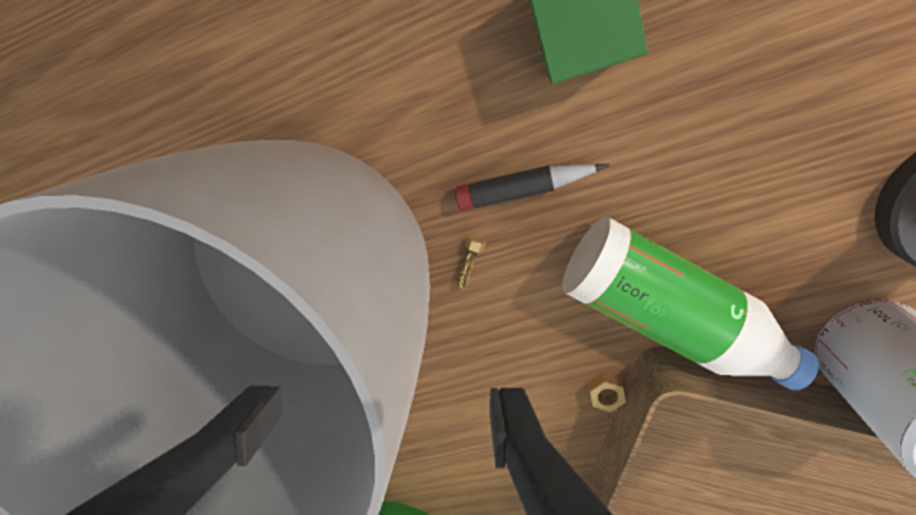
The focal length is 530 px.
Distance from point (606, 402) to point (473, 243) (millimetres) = 173
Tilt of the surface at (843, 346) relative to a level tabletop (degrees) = 90
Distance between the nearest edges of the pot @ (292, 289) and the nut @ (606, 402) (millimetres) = 145
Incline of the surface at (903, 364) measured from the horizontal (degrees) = 90
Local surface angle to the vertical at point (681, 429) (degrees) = 90
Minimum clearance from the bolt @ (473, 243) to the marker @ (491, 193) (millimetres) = 22
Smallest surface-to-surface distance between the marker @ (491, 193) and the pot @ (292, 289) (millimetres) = 34
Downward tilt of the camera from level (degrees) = 66
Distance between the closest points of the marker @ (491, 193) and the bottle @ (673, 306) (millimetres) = 30
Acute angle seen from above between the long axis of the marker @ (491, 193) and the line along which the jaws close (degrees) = 15
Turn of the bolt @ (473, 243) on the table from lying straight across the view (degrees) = 73
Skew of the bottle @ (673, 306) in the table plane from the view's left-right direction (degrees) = 27
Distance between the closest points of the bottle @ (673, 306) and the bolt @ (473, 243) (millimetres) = 62
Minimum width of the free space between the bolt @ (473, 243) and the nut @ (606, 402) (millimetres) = 131
